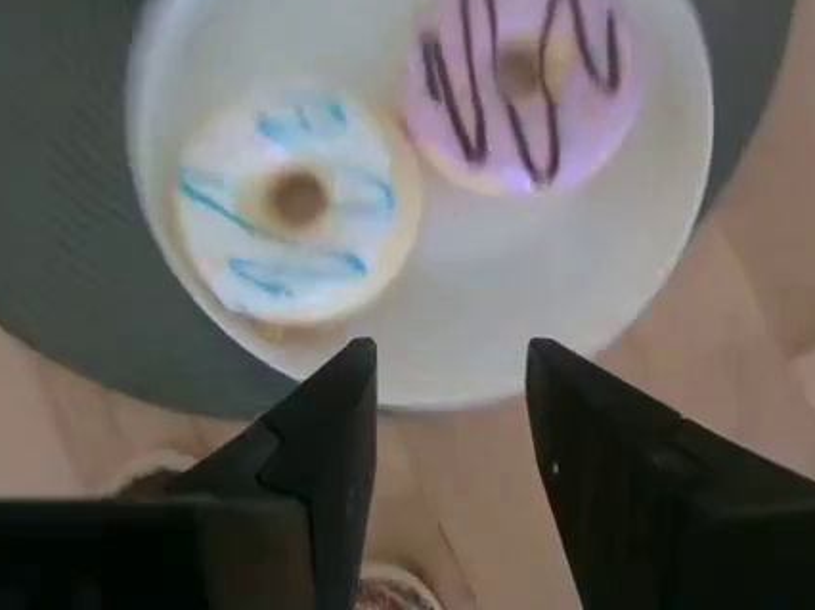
Compared with the white-iced donut at (299, 178), the pink-iced donut at (525, 77) sits to the right in the photo.
For the pink-iced donut at (525, 77) versus the white-iced donut at (299, 178) in the camera frame, the vertical direction is up.
